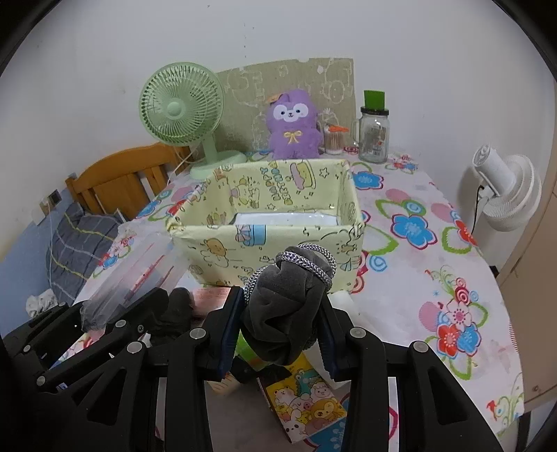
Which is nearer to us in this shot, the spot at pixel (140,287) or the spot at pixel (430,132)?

The spot at pixel (140,287)

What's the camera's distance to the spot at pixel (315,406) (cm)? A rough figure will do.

13 centimeters

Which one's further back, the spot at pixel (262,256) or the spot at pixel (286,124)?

The spot at pixel (286,124)

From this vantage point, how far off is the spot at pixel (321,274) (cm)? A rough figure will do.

9 centimeters

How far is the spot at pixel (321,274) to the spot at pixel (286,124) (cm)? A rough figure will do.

49 centimeters

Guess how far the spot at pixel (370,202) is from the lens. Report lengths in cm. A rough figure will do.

35 centimeters

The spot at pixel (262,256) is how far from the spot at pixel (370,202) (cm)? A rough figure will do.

25 centimeters

